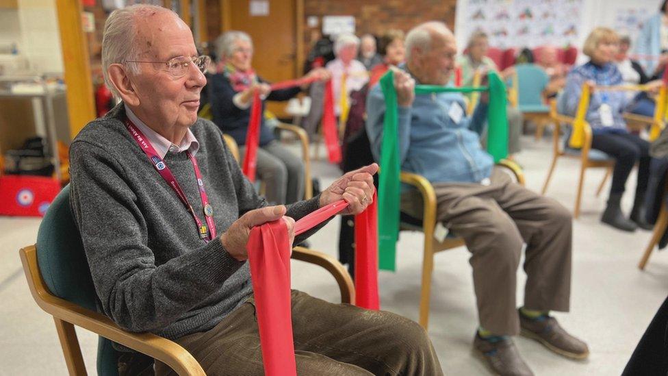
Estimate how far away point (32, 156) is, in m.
3.781
